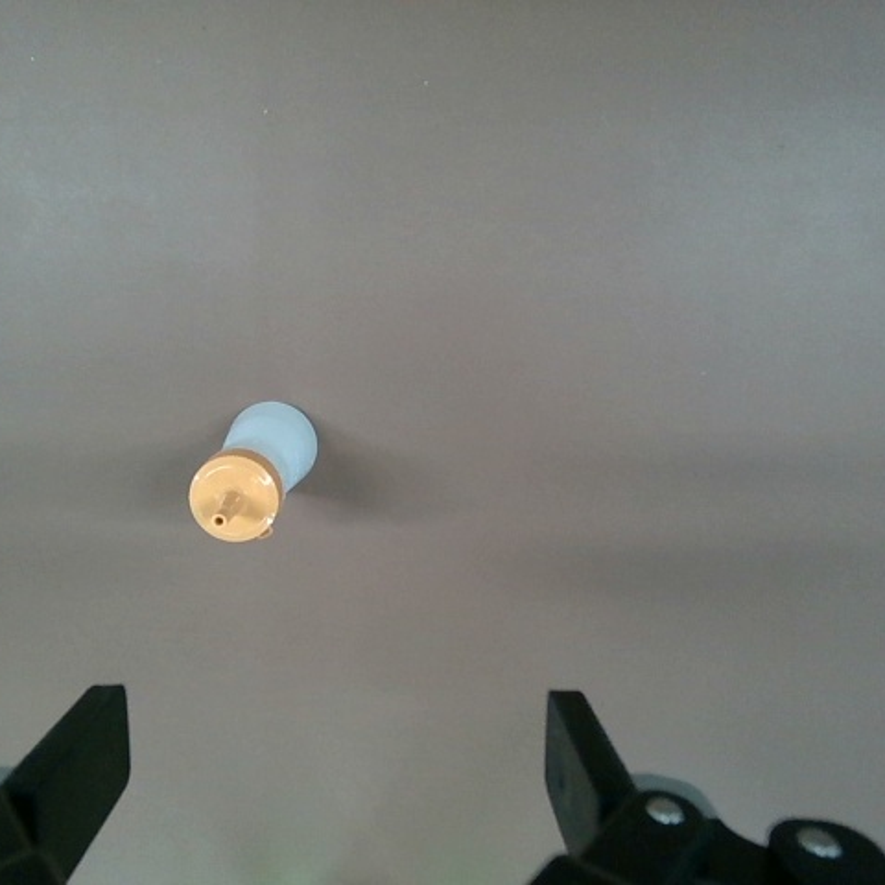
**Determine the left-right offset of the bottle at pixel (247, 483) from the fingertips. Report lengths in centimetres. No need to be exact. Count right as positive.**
-7

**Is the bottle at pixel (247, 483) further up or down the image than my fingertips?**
up

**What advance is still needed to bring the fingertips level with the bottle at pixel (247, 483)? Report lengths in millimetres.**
252

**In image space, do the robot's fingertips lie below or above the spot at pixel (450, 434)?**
below

